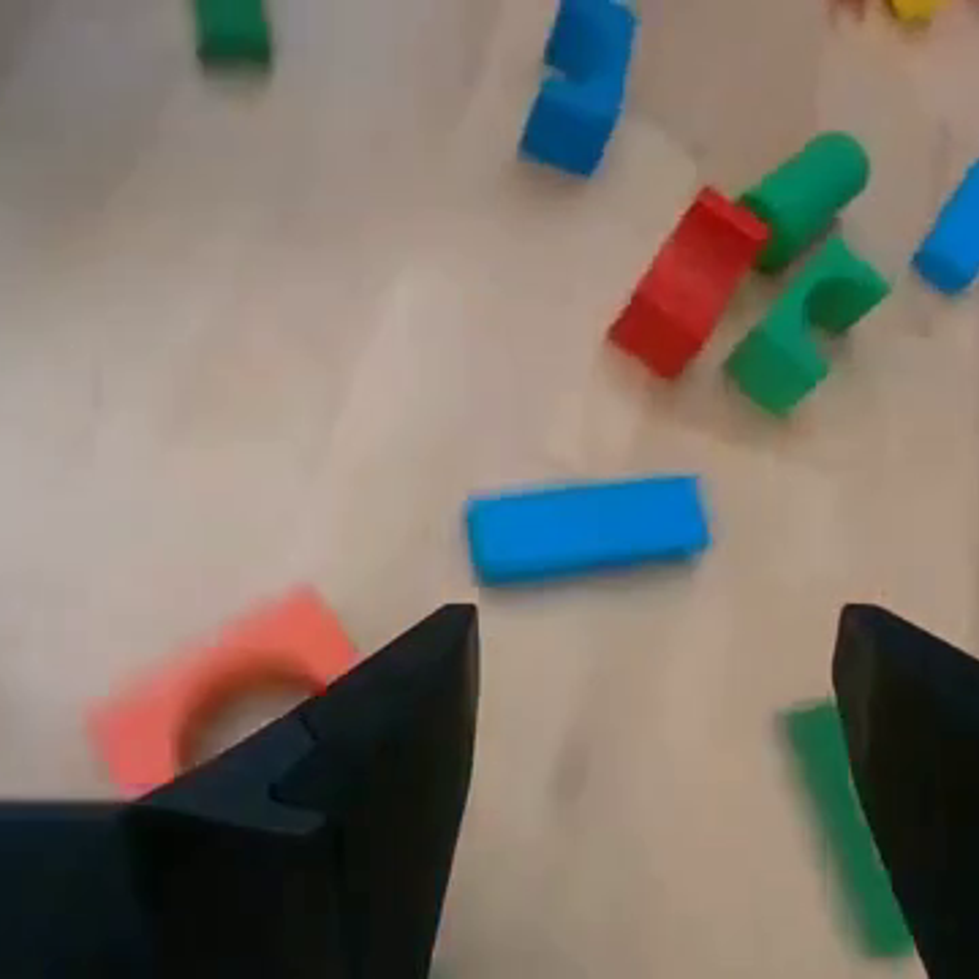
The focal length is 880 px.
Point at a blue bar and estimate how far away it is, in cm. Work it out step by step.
Location: (588, 526)
Endpoints: (468, 543), (706, 518)
Apparent span = √((706 - 468)² + (543 - 518)²) = 239 px
Actual span ≈ 7.7 cm
Distance = focal length × actual span / apparent span = 880 × 7.7 / 239 = 28.4 cm
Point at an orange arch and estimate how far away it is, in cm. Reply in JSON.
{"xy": [232, 692], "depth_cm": 22.3}
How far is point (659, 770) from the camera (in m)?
0.265
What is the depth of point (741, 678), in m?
0.284
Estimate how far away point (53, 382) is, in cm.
25.3
